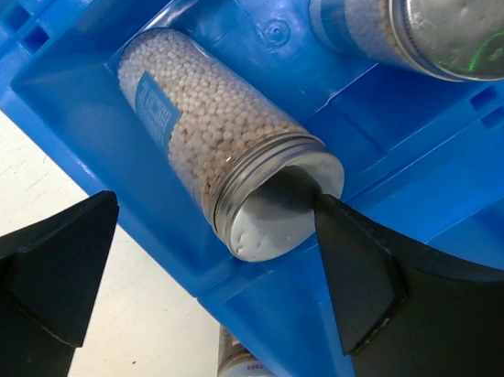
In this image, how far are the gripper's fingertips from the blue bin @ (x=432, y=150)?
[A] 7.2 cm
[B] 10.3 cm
B
